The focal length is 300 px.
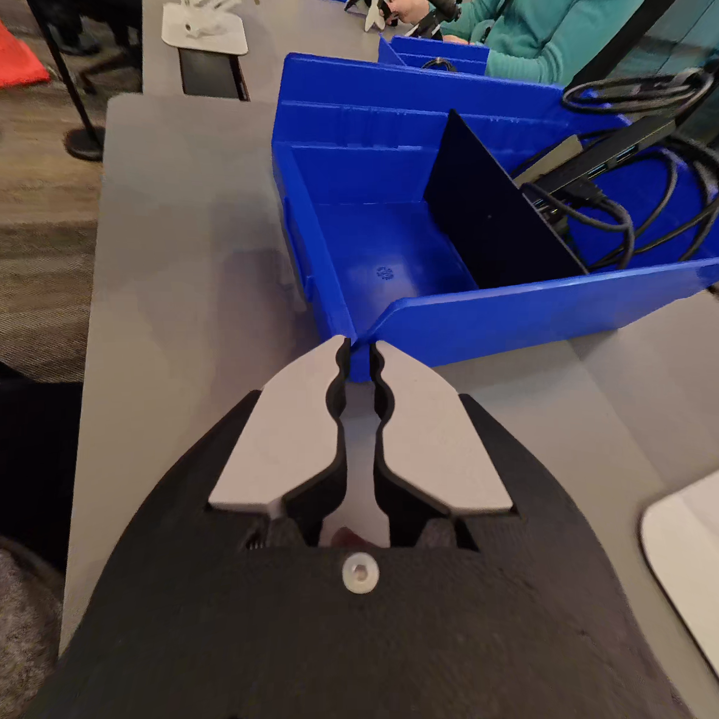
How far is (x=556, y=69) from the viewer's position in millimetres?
790

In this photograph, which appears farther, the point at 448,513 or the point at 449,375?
the point at 449,375

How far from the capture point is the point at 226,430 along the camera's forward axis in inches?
3.19

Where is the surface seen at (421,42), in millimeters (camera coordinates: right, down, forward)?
(126, -655, 626)

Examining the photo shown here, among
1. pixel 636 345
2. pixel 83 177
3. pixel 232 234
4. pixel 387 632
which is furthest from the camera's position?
pixel 83 177

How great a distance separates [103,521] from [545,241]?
11.51 inches

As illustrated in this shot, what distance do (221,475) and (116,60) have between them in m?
2.470

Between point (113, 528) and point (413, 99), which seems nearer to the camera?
point (113, 528)

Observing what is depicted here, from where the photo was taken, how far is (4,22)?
1733 mm

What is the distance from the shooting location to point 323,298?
165mm

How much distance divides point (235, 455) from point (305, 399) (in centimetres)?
2.5

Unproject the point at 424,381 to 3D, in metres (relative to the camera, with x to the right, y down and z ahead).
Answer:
(0.021, 0.007, 0.101)

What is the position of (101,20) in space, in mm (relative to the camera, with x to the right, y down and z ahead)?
(-1168, -1532, 1373)

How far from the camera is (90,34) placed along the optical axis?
1.773 metres

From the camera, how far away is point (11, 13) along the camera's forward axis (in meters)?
1.797

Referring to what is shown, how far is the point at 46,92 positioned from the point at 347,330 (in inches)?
98.68

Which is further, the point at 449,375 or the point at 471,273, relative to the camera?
the point at 471,273

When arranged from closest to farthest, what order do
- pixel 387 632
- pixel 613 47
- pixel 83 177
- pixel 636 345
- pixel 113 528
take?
pixel 387 632 → pixel 113 528 → pixel 636 345 → pixel 613 47 → pixel 83 177

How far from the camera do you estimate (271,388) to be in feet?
0.315

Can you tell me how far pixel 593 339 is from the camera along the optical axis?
0.887 ft

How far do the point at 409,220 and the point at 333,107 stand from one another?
110 millimetres

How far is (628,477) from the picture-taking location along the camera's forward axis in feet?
0.689

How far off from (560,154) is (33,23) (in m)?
3.161
